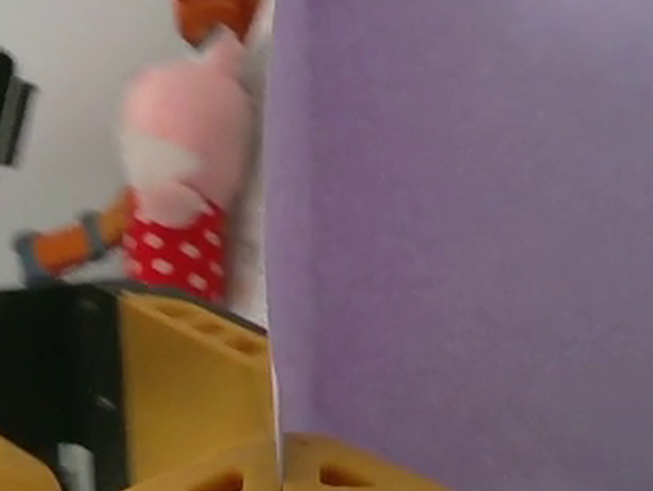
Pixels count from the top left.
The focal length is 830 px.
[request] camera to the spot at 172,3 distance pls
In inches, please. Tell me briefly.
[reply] The range from the camera to the spot at 172,3 is 25.0 inches.
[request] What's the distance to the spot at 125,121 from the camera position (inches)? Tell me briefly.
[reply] The spot at 125,121 appears at a camera distance of 20.1 inches.
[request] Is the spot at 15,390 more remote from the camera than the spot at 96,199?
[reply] No.
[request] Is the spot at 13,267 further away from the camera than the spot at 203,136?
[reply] Yes.
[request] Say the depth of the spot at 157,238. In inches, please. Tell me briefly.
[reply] The distance from the camera to the spot at 157,238 is 19.7 inches.
